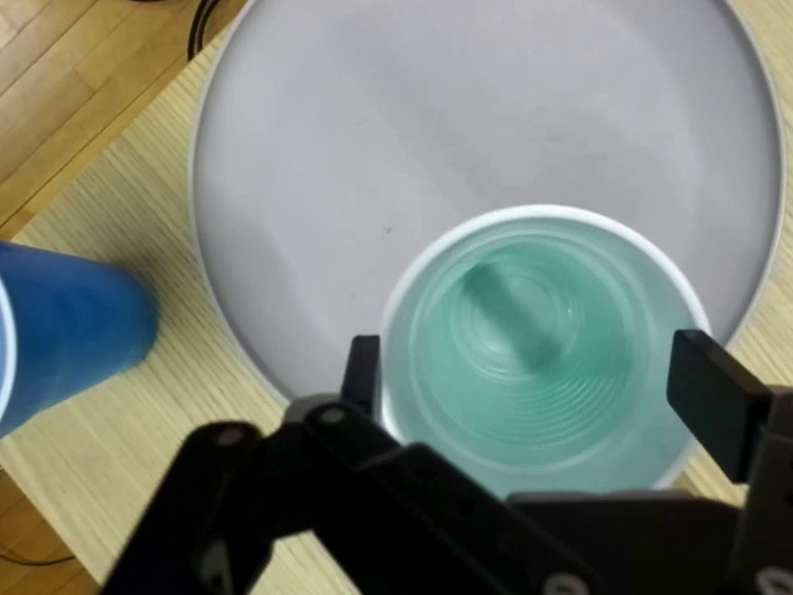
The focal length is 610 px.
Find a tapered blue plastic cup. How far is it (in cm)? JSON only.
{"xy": [13, 322], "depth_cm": 18.7}
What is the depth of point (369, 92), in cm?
28.8
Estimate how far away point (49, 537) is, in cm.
113.2
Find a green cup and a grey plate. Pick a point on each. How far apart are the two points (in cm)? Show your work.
Green cup: pixel (539, 305), depth ≈ 28.0 cm
Grey plate: pixel (406, 115), depth ≈ 28.7 cm
Gap across the image ≈ 10.8 cm
Depth gap = 28.7 − 28.0 = 0.7 cm
Distance = √(gap across the image² + depth gap²) = √(10.8² + 0.7²) = 10.8 cm
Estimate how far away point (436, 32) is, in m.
0.283
